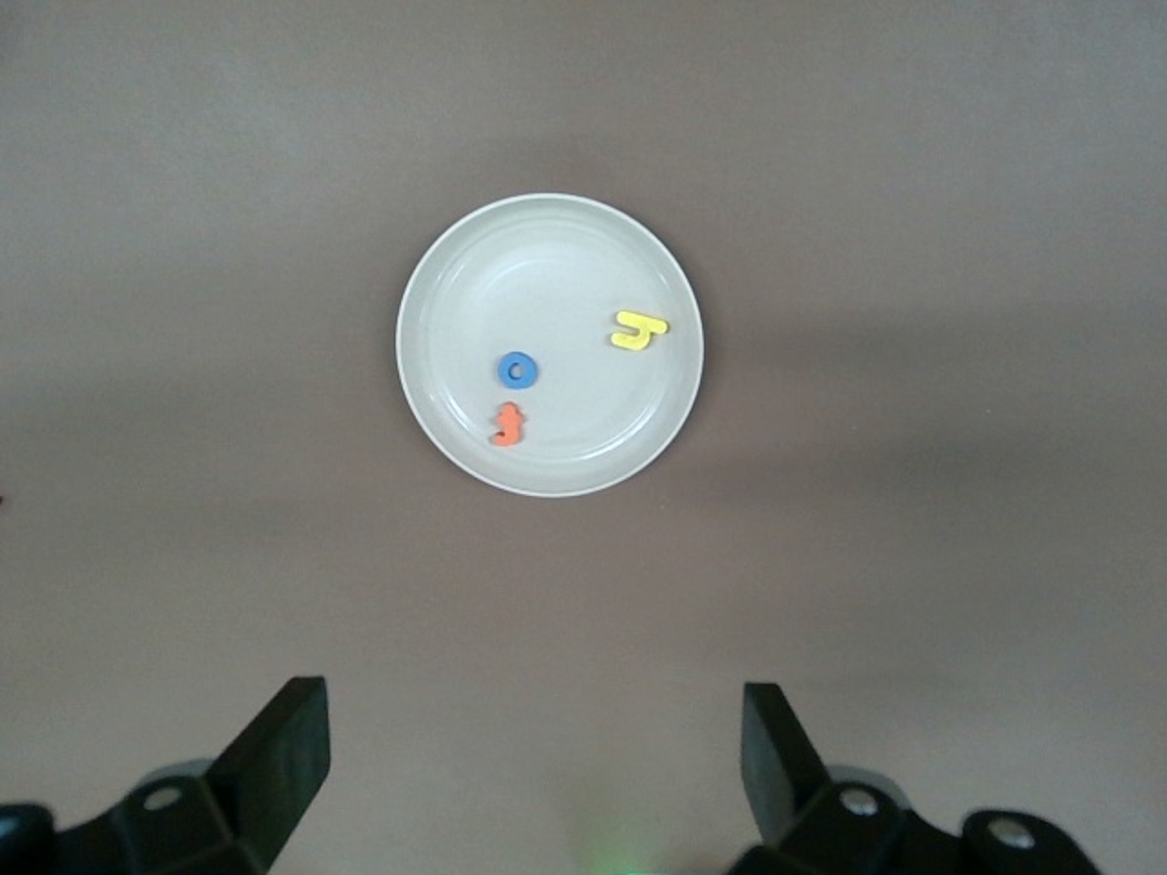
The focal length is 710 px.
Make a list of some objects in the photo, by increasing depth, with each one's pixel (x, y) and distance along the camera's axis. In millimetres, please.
1. white plate: [507, 360], 474 mm
2. blue letter o: [518, 370], 476 mm
3. orange letter: [509, 418], 483 mm

